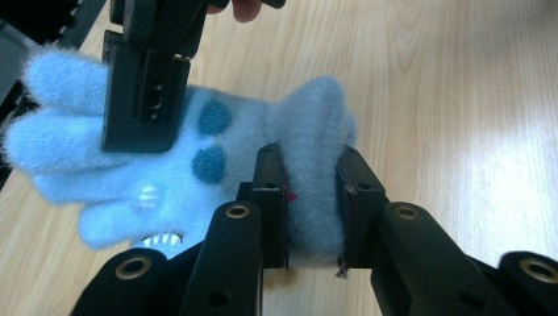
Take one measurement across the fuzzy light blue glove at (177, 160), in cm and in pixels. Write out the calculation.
True size ≈ 10.8 cm
Edges: (6, 143), (333, 176)
Size in the image = √((333 − 6)² + (176 − 143)²) = 329 px
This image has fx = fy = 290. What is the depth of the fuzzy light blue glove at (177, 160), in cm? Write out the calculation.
Depth = focal length × true size ÷ size in the image = 290 × 10.8 ÷ 329 = 9.5 cm
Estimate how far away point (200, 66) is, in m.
0.33
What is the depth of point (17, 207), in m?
0.34
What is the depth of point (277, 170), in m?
0.08
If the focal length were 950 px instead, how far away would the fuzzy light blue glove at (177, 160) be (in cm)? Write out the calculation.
Depth = focal length × true size ÷ size in the image = 950 × 10.8 ÷ 329 = 31.2 cm
